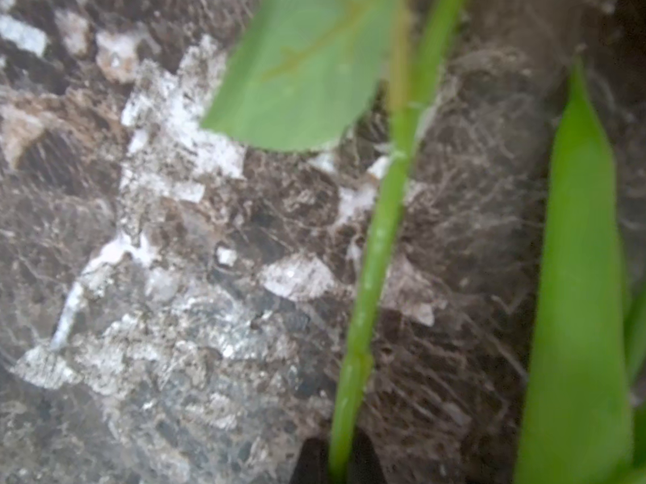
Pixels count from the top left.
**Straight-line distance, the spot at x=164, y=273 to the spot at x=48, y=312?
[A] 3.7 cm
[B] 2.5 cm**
A

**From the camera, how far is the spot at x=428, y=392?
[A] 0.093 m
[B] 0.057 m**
A

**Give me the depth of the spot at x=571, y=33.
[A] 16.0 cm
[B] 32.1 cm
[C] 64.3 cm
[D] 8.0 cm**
D

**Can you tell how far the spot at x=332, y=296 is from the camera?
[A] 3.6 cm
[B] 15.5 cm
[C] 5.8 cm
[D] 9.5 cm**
D

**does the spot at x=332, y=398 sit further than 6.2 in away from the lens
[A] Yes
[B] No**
B

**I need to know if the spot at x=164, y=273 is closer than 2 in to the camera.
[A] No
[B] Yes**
A

